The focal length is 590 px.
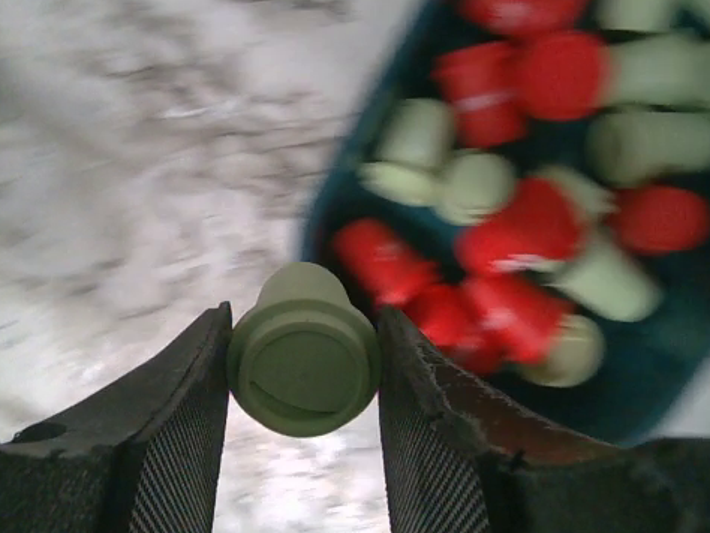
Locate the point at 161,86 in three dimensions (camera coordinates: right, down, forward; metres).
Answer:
(-0.103, -0.096, 0.303)

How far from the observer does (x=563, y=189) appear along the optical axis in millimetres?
246

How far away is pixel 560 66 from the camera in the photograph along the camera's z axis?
0.800ft

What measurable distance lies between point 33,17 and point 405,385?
1.044 ft

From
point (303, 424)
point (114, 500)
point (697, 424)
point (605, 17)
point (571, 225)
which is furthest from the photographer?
point (697, 424)

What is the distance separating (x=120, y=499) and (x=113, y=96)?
0.967 ft

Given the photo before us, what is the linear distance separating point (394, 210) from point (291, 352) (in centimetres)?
17.7

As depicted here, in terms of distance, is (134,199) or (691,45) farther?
(134,199)

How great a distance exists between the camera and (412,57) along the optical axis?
250 mm

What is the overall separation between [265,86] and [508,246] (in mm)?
148

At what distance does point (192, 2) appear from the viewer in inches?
11.70

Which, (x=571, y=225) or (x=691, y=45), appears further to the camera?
(x=691, y=45)

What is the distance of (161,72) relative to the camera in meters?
0.30

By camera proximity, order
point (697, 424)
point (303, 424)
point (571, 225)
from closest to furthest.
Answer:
point (303, 424), point (571, 225), point (697, 424)

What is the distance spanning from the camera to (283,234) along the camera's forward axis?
305mm

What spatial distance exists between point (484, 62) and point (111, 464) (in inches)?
9.52

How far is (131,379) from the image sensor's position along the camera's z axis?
0.09m

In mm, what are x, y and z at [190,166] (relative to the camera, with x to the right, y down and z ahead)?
(-87, -53, 305)

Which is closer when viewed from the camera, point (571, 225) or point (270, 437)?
point (571, 225)

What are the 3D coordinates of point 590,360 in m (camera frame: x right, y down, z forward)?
(0.104, 0.041, 0.267)

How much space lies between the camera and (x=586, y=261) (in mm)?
262

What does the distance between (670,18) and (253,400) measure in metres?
0.25

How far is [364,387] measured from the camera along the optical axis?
0.419 feet
